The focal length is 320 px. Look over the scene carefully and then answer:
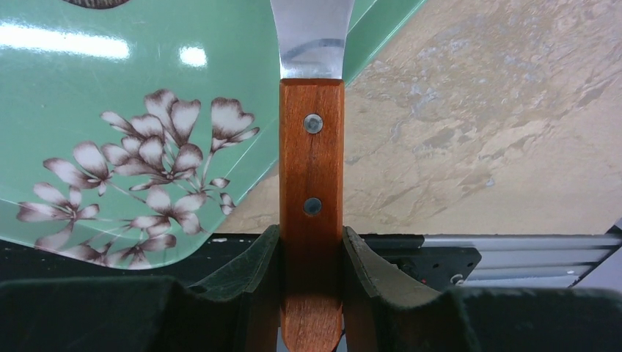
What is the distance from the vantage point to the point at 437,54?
18.0 cm

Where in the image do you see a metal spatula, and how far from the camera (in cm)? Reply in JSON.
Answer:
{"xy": [311, 169], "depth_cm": 11.2}

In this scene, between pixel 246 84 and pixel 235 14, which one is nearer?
pixel 235 14

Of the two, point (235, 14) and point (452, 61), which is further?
point (452, 61)

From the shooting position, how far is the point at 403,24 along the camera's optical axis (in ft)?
0.534

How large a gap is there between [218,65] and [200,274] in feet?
0.538

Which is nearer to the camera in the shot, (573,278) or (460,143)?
(460,143)

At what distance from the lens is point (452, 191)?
0.839ft

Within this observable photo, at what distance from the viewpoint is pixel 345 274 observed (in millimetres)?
107

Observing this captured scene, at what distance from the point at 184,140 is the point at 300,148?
0.095m

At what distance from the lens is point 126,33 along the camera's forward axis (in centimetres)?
13.8

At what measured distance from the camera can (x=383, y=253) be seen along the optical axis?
0.915 feet

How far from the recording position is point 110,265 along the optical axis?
20.0 cm

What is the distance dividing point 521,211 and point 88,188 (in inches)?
13.47

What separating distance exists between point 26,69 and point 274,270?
0.477 feet

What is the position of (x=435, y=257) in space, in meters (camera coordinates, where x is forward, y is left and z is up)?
(0.300, -0.112, -0.072)

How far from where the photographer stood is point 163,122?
0.167 m

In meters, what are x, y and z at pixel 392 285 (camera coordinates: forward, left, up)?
(0.078, -0.018, -0.026)
